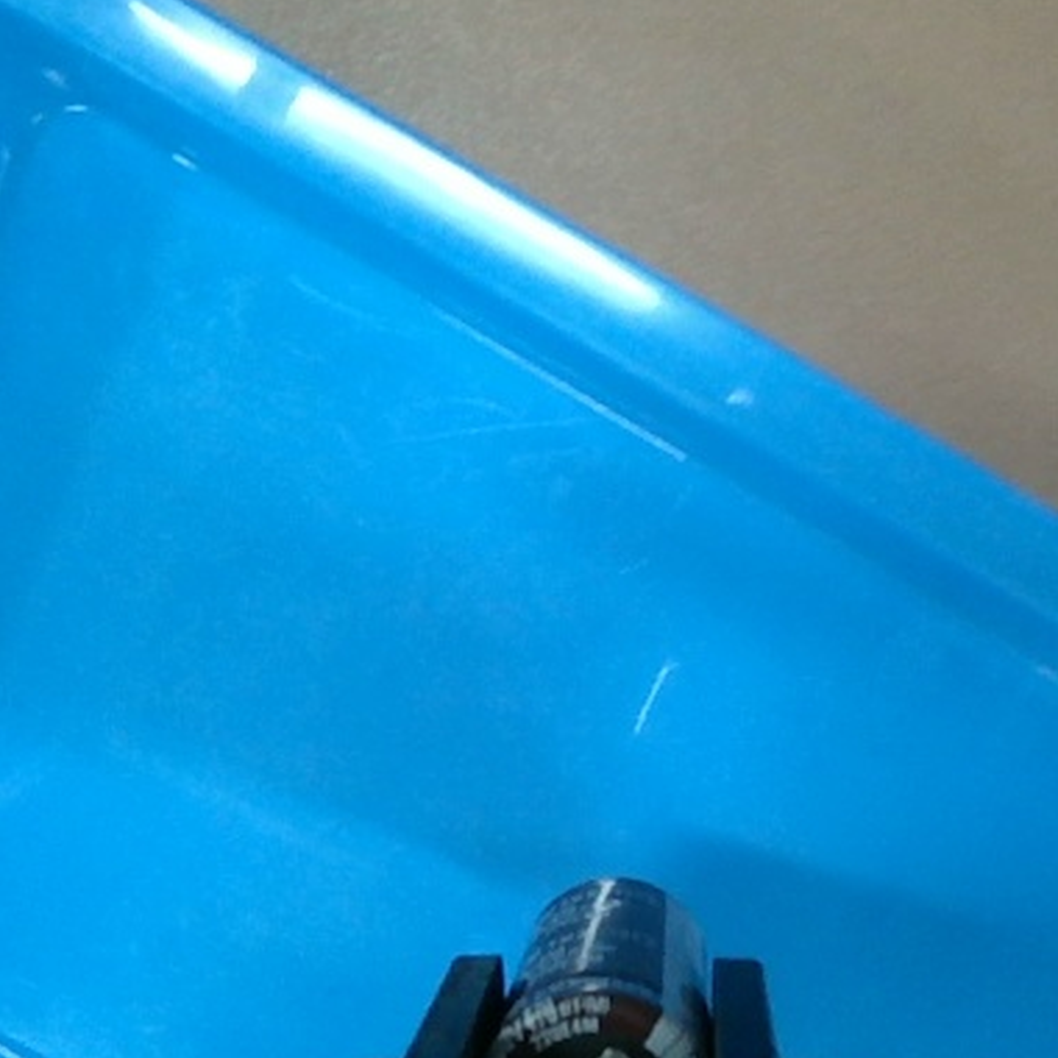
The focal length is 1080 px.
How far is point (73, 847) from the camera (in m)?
0.227
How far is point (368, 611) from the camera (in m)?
0.207
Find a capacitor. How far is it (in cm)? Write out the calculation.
Location: (594, 1042)
Opposite edges: (491, 1046), (711, 1046)
Span in pixels = 711 − 491 = 220 px
True span ≈ 2.7 cm
Depth = focal length × true span / span in pixels = 1080 × 2.7 / 220 = 13.3 cm
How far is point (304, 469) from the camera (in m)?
0.201
